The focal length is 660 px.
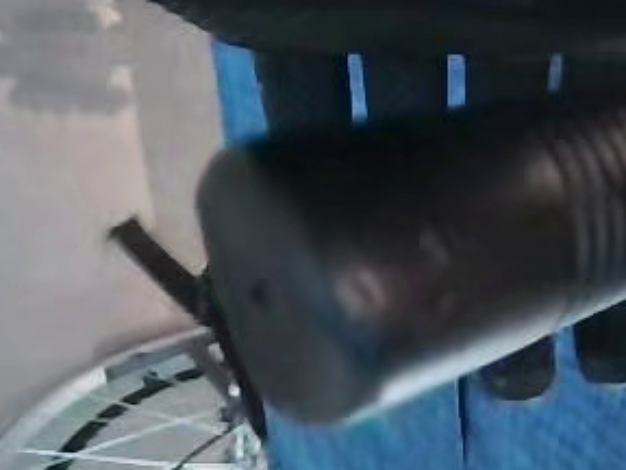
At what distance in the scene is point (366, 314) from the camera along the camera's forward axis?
6.6 cm

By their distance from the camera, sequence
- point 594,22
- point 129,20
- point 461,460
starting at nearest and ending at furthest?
point 594,22 → point 461,460 → point 129,20

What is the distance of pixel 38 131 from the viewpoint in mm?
764

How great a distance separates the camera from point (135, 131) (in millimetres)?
822

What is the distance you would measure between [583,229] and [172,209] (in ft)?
2.71

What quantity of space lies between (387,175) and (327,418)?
0.03 meters

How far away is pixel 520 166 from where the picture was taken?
0.242 ft

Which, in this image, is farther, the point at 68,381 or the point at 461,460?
the point at 68,381

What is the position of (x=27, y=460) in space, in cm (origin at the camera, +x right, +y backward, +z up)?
(-27.8, -71.9, -22.6)

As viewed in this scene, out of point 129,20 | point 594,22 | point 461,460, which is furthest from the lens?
point 129,20

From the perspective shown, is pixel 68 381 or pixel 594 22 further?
pixel 68 381

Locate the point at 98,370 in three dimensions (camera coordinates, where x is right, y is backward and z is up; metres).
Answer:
(-0.249, -0.849, -0.164)

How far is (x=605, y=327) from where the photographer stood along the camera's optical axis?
0.11 metres

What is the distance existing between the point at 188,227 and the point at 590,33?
84.8cm

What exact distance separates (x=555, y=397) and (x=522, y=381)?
0.394 feet

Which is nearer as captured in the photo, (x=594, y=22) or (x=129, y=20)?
(x=594, y=22)

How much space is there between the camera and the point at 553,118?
7.9 cm

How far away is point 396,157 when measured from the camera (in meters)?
0.07

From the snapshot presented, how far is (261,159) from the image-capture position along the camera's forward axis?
7.5cm

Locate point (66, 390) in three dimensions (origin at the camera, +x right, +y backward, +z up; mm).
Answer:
(-277, -825, -181)

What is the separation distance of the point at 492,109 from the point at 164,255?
0.82 m

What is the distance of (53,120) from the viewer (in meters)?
0.77

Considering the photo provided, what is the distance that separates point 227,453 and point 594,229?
2.142ft
